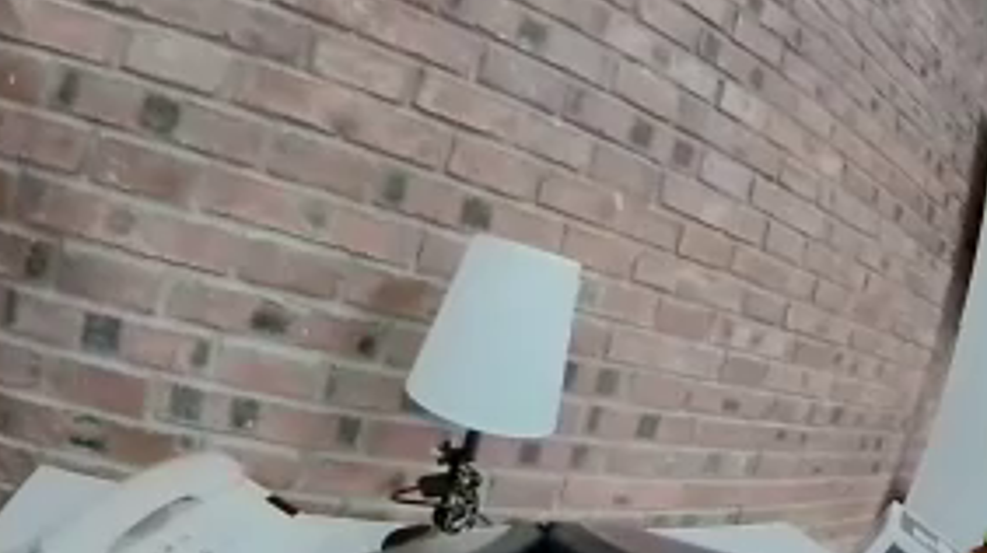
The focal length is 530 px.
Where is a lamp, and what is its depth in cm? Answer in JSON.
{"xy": [491, 337], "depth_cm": 48.0}
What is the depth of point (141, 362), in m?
0.476
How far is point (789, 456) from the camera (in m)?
1.016
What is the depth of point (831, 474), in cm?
111.5
